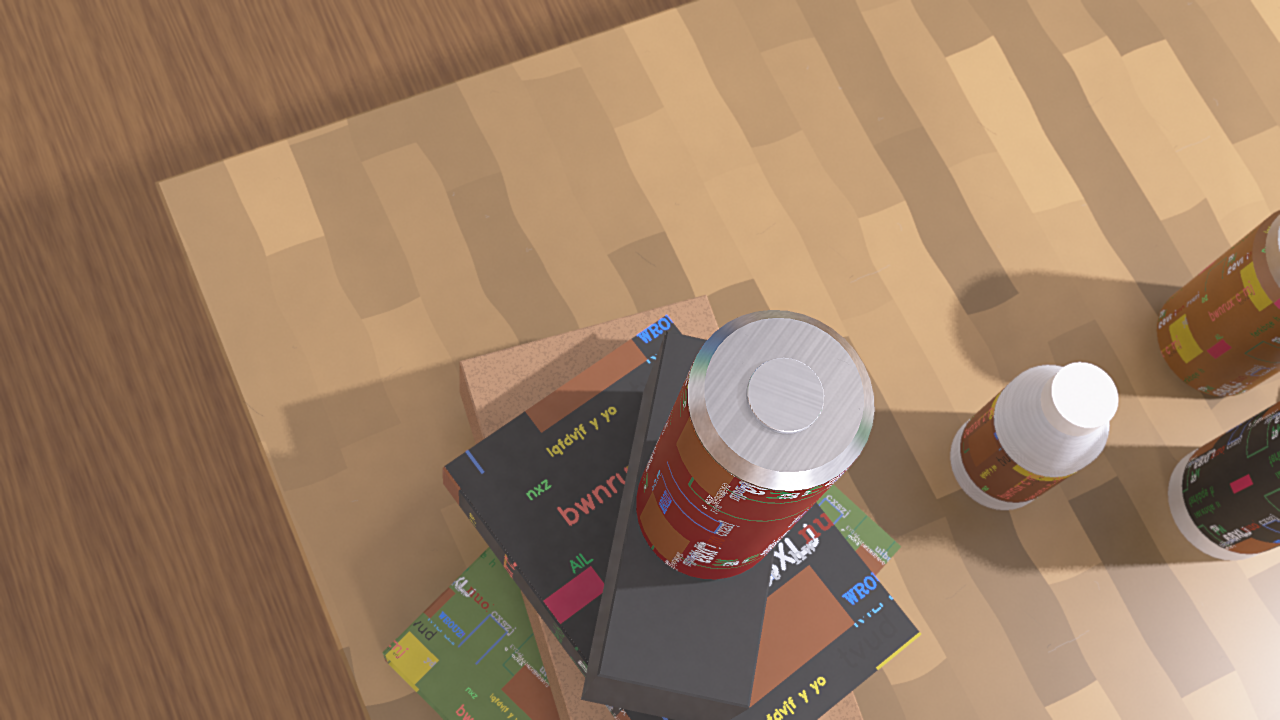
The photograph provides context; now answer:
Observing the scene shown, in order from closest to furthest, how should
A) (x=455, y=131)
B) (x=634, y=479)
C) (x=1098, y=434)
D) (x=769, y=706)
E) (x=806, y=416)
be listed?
(x=806, y=416), (x=634, y=479), (x=769, y=706), (x=1098, y=434), (x=455, y=131)

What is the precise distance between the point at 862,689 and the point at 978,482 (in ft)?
0.379

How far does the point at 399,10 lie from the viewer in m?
1.638

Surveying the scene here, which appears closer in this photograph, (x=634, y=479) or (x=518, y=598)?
(x=634, y=479)

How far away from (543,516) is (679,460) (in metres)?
0.178

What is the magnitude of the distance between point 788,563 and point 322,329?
266 millimetres

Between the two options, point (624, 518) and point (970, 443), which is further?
point (970, 443)

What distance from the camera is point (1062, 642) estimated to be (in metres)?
0.699

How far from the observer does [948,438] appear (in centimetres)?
72.8

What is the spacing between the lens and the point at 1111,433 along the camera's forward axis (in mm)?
740

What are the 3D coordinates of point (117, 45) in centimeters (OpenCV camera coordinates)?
(-57.7, -34.7, 158.1)

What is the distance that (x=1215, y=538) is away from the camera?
27.75 inches

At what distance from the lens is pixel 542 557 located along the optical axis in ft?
1.912

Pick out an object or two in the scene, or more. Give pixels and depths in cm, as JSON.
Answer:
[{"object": "coin", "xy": [785, 395], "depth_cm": 39.3}, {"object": "bottle", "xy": [1034, 434], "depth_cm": 64.2}]

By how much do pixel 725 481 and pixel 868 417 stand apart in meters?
0.044

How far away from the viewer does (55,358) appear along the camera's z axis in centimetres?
145.5

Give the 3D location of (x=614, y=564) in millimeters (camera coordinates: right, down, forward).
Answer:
(-10, 77, 540)

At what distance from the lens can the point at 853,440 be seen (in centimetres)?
39.4
